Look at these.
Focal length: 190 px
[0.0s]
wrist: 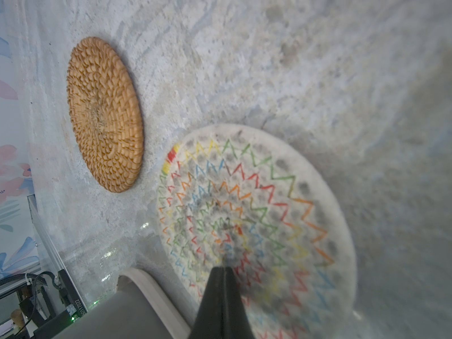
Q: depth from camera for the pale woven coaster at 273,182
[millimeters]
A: about 71 mm
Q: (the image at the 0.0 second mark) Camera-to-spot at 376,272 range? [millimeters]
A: about 64 mm
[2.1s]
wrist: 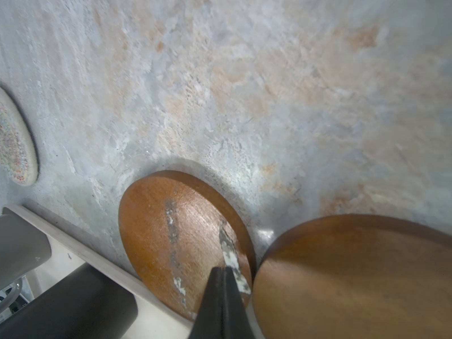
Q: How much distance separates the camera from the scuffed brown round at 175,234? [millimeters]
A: about 123 mm
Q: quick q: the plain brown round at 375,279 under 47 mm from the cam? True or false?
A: false
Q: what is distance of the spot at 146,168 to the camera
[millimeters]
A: about 133 mm
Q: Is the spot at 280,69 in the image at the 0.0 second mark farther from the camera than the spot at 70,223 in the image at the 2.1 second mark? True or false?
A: false
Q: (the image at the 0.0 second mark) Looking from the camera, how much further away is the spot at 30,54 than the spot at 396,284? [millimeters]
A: about 156 mm
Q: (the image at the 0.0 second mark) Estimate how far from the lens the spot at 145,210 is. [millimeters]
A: about 143 mm
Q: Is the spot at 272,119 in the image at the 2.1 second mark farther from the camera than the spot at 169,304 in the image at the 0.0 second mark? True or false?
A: false
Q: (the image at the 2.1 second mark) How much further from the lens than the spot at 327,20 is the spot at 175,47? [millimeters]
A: about 27 mm
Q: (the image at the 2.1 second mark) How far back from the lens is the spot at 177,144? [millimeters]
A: about 116 mm
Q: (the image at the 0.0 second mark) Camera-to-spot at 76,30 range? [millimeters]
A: about 144 mm
